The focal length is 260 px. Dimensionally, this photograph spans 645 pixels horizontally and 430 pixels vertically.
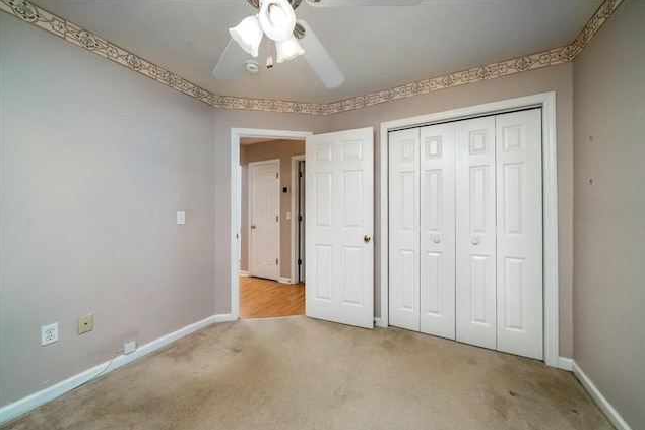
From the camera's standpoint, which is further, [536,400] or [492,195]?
[492,195]

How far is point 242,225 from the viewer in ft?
15.7

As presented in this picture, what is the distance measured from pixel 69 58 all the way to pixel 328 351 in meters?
2.76

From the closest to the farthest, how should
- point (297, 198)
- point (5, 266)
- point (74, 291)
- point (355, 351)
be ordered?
point (5, 266), point (74, 291), point (355, 351), point (297, 198)

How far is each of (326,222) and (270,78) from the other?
1457 mm

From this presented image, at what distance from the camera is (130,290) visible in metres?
1.99

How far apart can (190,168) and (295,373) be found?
2.00 m

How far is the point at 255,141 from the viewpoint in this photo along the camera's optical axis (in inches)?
173

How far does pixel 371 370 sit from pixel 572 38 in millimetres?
2727

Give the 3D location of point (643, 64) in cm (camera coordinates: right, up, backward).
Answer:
(154, 72, -122)

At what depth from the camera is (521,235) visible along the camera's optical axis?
2.03 metres

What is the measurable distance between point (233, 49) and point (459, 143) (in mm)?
1935

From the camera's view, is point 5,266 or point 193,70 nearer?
point 5,266

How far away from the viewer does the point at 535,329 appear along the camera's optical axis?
198cm

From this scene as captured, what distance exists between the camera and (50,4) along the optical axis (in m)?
1.50

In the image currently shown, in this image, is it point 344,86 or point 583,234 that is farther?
point 344,86

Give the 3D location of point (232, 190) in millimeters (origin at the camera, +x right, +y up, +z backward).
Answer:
(-956, 258, -2713)

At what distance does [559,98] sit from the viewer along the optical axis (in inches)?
74.8

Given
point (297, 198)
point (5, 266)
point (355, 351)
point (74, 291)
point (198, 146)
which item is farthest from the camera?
point (297, 198)

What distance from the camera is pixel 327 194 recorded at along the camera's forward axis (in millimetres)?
2715

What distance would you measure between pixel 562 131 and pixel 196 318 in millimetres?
3464

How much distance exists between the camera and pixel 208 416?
4.72 ft

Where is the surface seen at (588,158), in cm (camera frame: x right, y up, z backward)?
(174, 37, -167)
